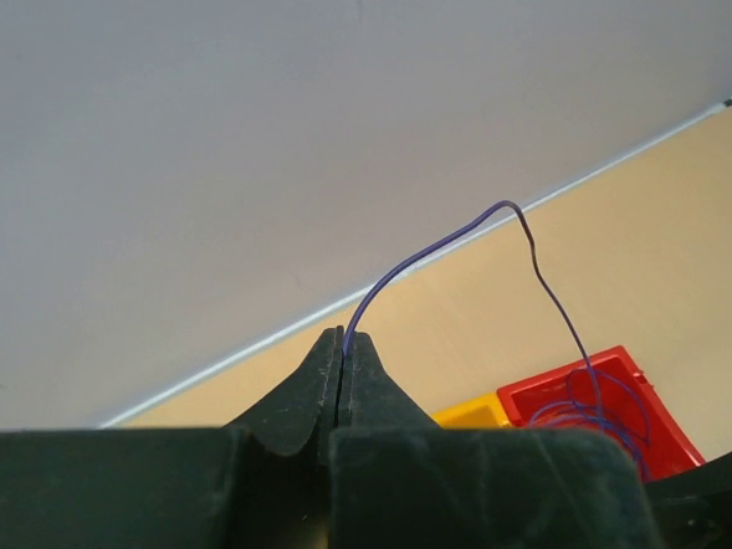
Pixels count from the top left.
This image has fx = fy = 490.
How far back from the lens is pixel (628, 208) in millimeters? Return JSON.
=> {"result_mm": 605}
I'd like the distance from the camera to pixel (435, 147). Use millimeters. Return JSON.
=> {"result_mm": 493}
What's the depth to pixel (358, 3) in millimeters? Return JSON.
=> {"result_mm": 355}
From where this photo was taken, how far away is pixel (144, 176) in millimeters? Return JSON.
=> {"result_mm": 377}
